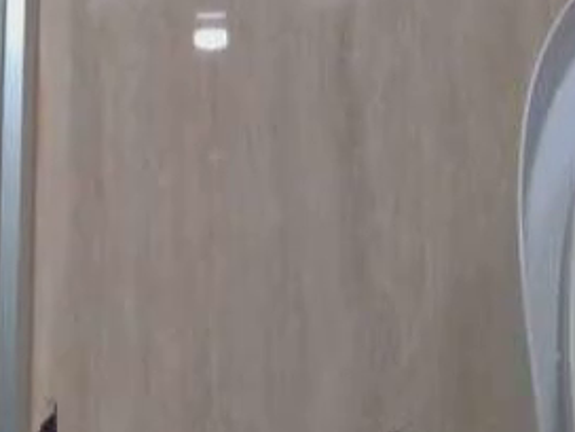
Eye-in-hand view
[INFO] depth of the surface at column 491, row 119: 67.3 cm
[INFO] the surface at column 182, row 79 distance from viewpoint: 65.7 cm
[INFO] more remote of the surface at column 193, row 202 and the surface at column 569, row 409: the surface at column 193, row 202
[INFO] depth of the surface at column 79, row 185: 62.7 cm
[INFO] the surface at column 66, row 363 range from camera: 59.4 cm
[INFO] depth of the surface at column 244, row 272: 62.4 cm
